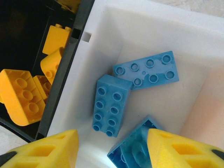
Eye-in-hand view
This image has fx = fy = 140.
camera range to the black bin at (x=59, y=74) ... 10.6 cm
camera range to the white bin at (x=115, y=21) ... 10.9 cm
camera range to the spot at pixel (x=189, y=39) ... 9.8 cm
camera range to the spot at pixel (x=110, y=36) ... 11.9 cm
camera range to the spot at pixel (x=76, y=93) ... 10.5 cm
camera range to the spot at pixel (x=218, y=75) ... 12.3 cm
